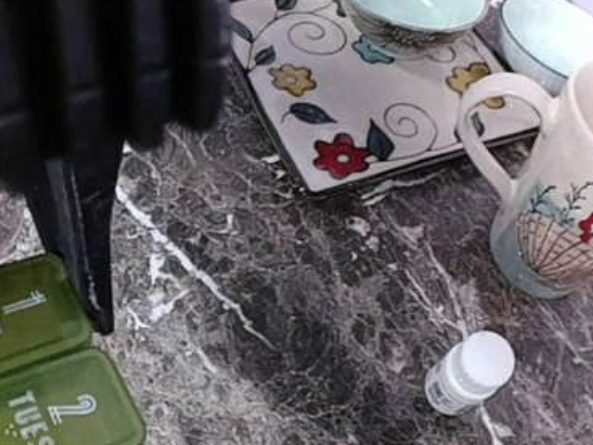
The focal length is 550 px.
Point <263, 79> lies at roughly 39.5 cm from the camera.
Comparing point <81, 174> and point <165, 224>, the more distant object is point <165, 224>.
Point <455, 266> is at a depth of 34.5 cm.
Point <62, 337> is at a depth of 12.5 cm.
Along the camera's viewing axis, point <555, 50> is 43.1 cm out.
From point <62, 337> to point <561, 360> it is 30.4 cm.
